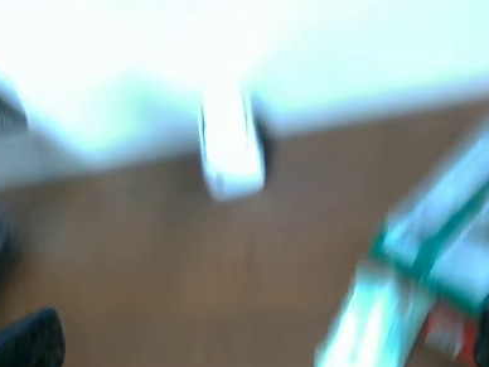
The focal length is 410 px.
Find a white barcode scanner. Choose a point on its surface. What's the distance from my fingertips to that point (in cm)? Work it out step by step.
Where the fingertips would meet: at (262, 345), depth ≈ 9.5 cm
White barcode scanner: at (232, 151), depth ≈ 63.8 cm
Forward = object depth - fingertip depth = 63.8 - 9.5 = 54.3 cm
Right of the fingertips ≈ -4.8 cm
Down from the fingertips ≈ -10.2 cm
Distance = √(forward² + right² + down²) = √(54.3² + (-4.8)² + (-10.2)²) = 55.5 cm
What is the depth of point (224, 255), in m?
0.582
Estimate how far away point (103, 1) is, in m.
0.610
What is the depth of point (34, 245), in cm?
73.8
